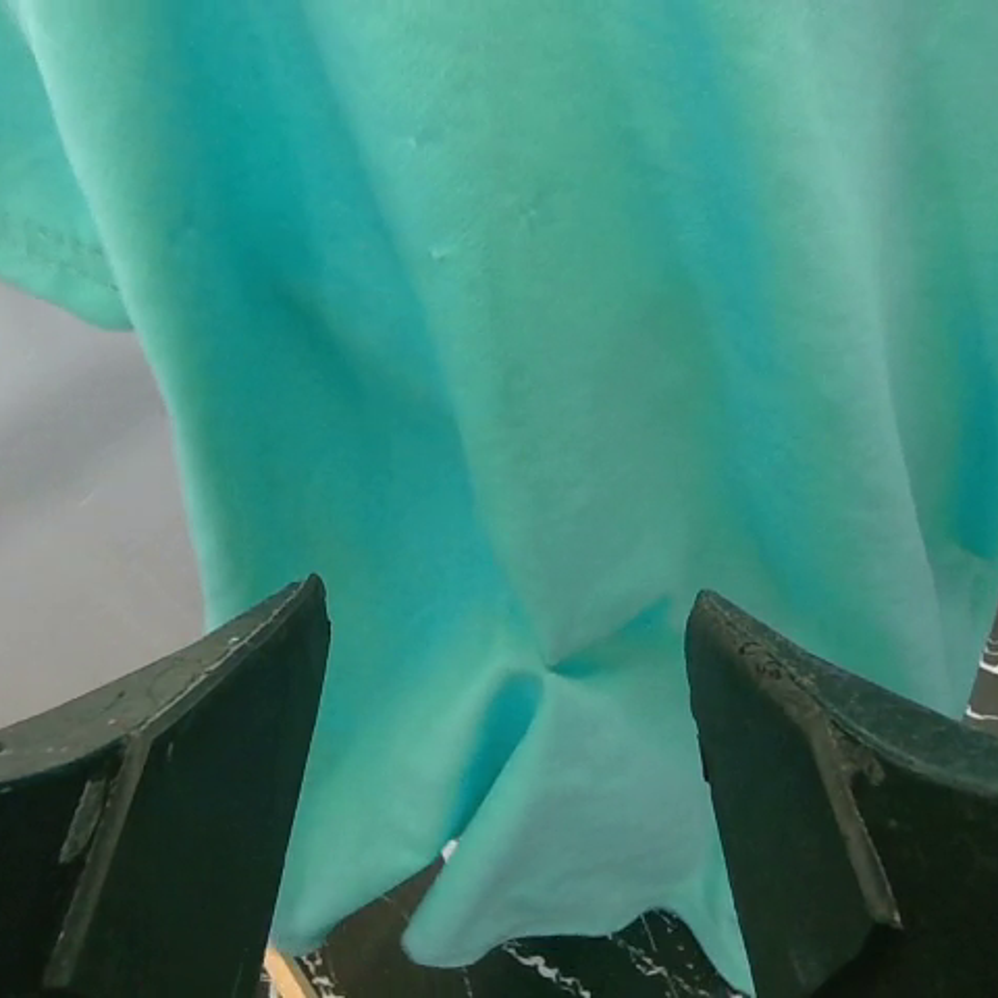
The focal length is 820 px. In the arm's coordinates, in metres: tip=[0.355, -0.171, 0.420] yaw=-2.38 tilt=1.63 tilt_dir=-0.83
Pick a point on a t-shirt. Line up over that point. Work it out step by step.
T-shirt: pixel (556, 317)
Going straight down, the gripper lands: below the picture
Offset right in the picture ~ 0.018 m
Offset up in the picture ~ 0.056 m
Picture right, in the arm's axes = (cos(yaw), sin(yaw)) = (cos(-2.38), sin(-2.38)) = (-0.724, -0.690)
Picture up, in the arm's axes = (-sin(yaw), cos(yaw)) = (0.690, -0.724)
Move = offset right * picture right + offset up * picture up = 0.018 * (-0.724, -0.690) + 0.056 * (0.690, -0.724) = (0.026, -0.053) m
Goal = tip + move = (0.355, -0.171) + (0.026, -0.053) = (0.381, -0.224) m
Length of the move = sqrt(0.026**2 + (-0.053)**2) = 0.059 m
Lined up before the move (within 0.02 m)? 0.059 >= 0.02, so no
